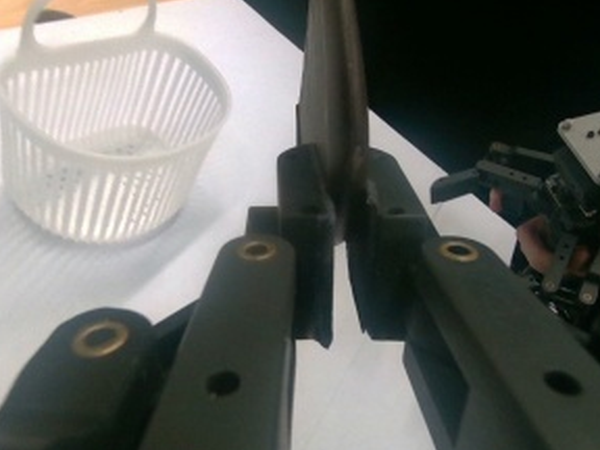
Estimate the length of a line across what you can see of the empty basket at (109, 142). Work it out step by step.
Physical span ~ 15.6 cm
Opposite edges: (46, 227), (156, 7)
Span in pixels = sqrt((156 - 46)**2 + (227 - 7)**2) = 246 px
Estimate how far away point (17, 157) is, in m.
0.24
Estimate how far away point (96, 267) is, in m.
0.29
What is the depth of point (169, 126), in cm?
35.4
